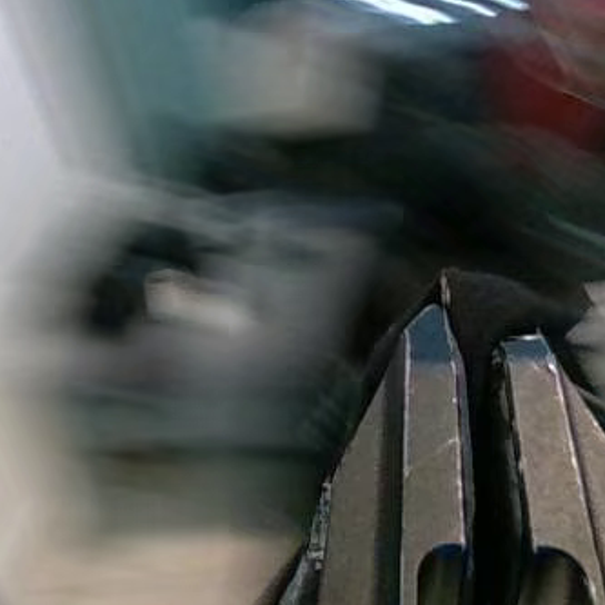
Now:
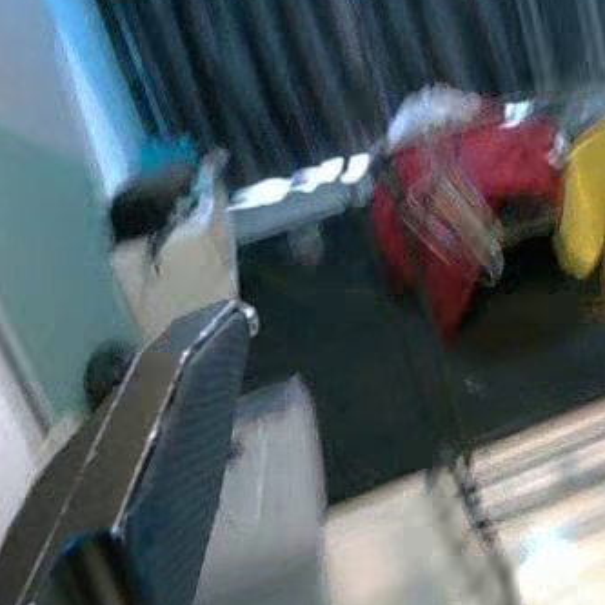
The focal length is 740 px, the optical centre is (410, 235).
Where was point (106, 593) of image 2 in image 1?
on the gripper
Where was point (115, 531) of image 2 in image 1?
on the gripper
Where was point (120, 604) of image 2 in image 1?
on the gripper
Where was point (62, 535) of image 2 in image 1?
on the gripper
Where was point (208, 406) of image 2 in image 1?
on the gripper
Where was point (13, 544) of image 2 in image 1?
on the gripper
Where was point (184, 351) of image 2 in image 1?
on the gripper
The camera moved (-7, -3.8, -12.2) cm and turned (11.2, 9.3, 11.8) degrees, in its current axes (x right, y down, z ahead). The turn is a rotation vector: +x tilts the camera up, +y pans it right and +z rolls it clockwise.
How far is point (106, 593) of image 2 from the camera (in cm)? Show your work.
Same point in image 1: it moves with the camera, so can't triangulate
Depth ≈ 6.9 cm
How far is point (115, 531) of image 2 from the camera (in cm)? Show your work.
Same point in image 1: it moves with the camera, so can't triangulate
Depth ≈ 6.6 cm
